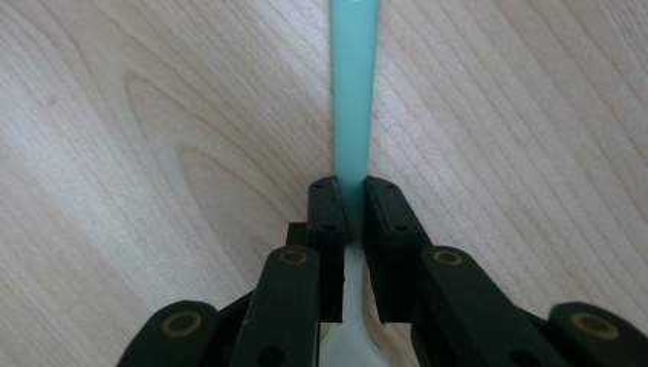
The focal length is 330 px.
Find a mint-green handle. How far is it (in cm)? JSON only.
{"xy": [349, 80], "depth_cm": 8.5}
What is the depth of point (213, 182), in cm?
11.1
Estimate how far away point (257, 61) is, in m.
0.11
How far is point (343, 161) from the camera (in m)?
0.10
